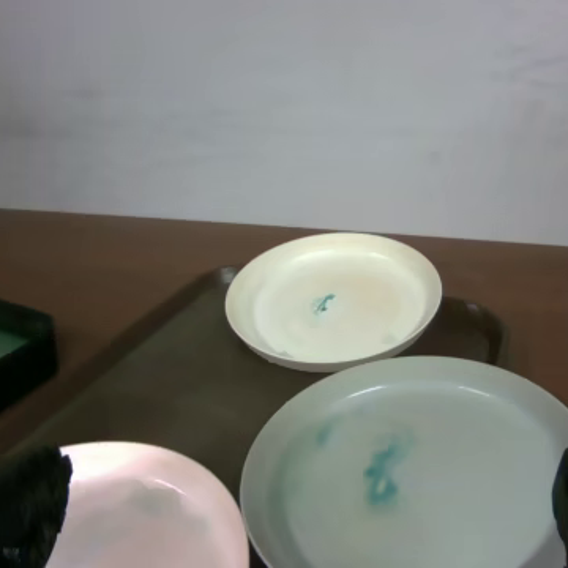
Query: Nudging the tray at [123, 388] so it sits nearer the image's vertical centre line means moving it which way, right or left?
A. right B. left
Result: A
Query: Which side edge of the image, right or left, would the tray at [123, 388] reach if pushed sideways along the longest route out?
A. left B. right
Result: B
Query: For someone behind the camera facing the same way, is the mint plate at [420, 461] on their right-hand side?
A. no B. yes
Result: B
